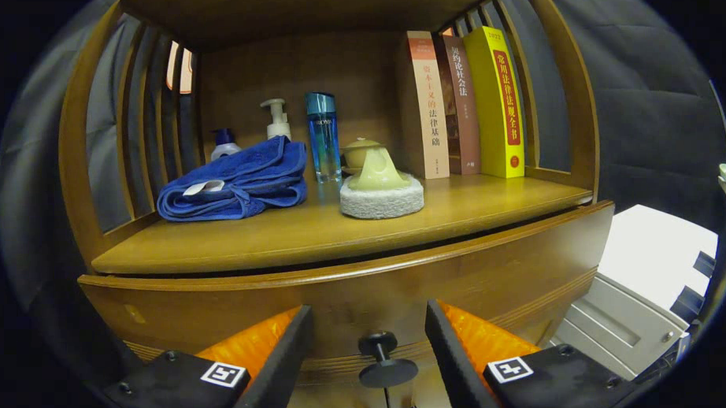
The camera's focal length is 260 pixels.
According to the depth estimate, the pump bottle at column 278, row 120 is forty-three centimetres from the camera.
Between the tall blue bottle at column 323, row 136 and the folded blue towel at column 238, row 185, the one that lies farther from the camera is the tall blue bottle.
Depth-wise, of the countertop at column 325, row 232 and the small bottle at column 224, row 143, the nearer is the countertop.
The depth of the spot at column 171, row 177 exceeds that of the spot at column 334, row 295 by nineteen centimetres.
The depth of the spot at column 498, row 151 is thirty-three centimetres.
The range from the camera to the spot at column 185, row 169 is thirty-seven centimetres.
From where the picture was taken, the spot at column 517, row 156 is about thirty-two centimetres away.
